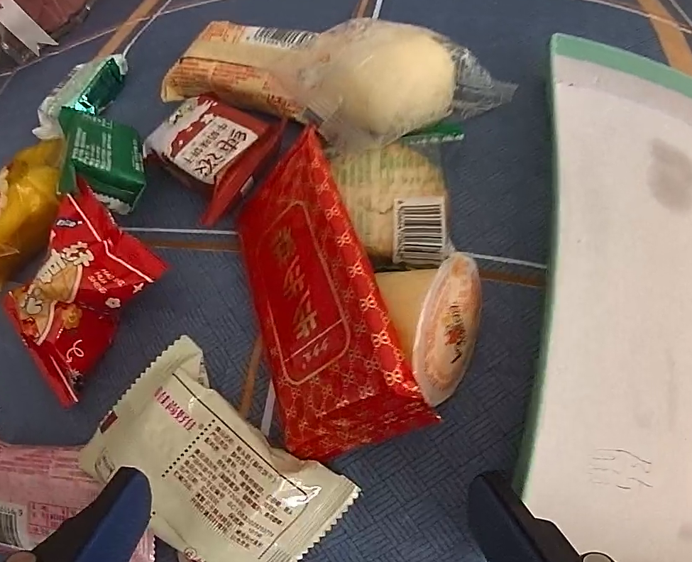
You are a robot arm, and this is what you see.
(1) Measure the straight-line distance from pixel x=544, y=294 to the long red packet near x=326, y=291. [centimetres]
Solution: 8.2 cm
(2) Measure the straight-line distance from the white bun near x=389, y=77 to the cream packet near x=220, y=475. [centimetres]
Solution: 15.5 cm
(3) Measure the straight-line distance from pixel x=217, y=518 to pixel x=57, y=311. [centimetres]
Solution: 10.8 cm
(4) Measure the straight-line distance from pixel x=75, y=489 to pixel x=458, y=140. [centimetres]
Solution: 21.2 cm
